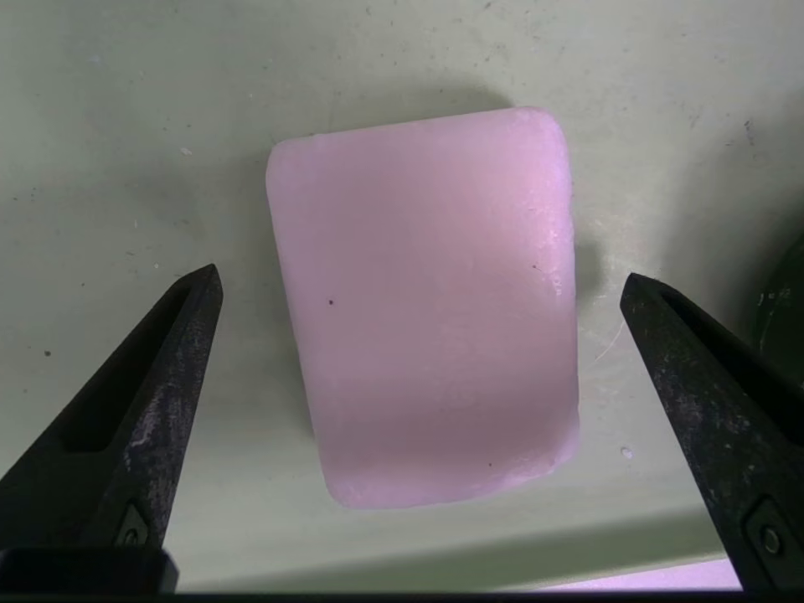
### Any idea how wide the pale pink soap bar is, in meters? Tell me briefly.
The pale pink soap bar measures 0.058 m across.

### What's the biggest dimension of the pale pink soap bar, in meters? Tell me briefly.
The estimated length of the pale pink soap bar is 0.082 m.

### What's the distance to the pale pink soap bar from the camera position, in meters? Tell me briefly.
The pale pink soap bar is at a depth of 0.109 m.

